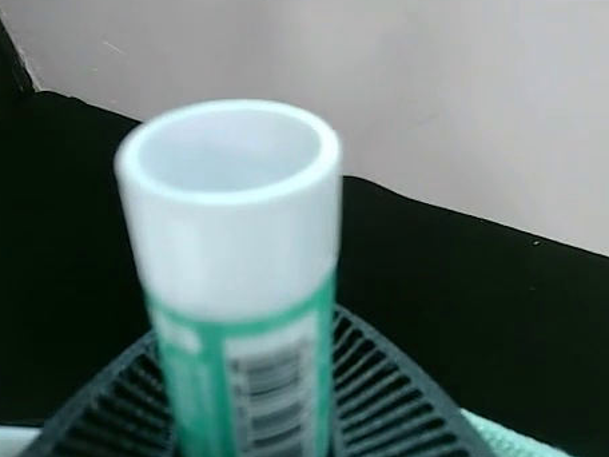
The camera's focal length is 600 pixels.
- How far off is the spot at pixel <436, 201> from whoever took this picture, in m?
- 0.440 meters
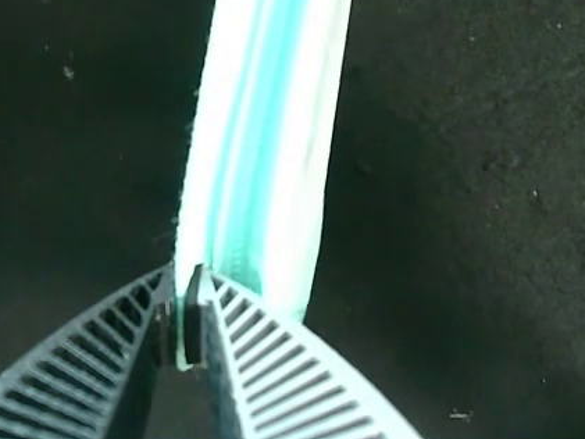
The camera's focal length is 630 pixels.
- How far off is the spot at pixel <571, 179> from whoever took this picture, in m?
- 0.288 meters
